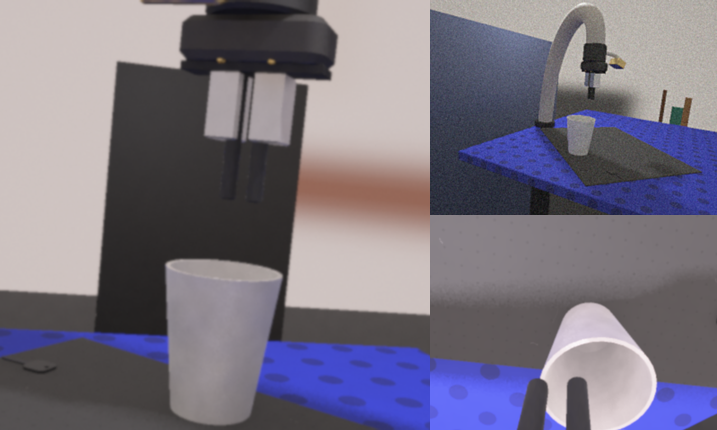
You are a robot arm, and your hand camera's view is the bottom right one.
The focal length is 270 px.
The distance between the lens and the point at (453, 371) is 0.320 m.
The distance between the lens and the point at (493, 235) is 0.256 m.
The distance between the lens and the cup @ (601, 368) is 0.276 m.
